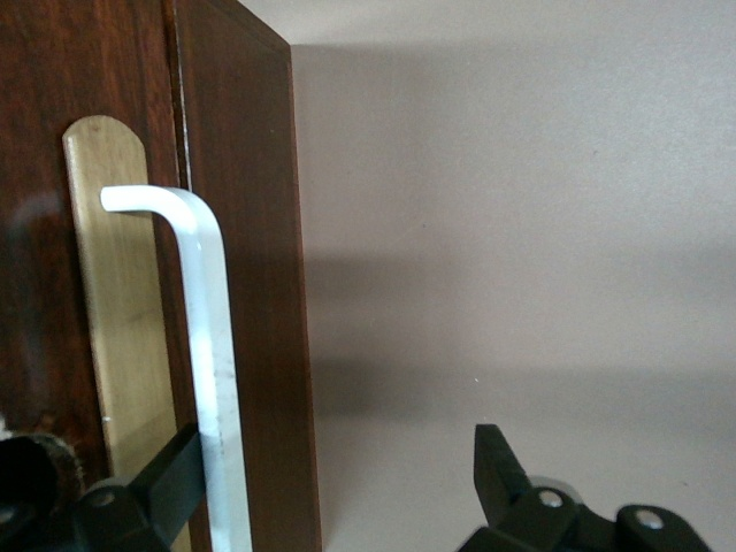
### how far apart the spot at pixel (527, 392) and the brass backplate seen at (114, 298)
around 0.224 metres

### How much further from the camera does the spot at pixel (527, 392) appear to be than the brass backplate seen at (114, 298)?
around 0.131 metres

### quick q: the spot at pixel (75, 449) farther from cam than the spot at pixel (557, 331)? (yes/no)
no

### Say the depth of the spot at pixel (482, 353).
around 0.269 metres

### How far is the spot at pixel (690, 201) from where the picture was taken?
around 0.230 metres

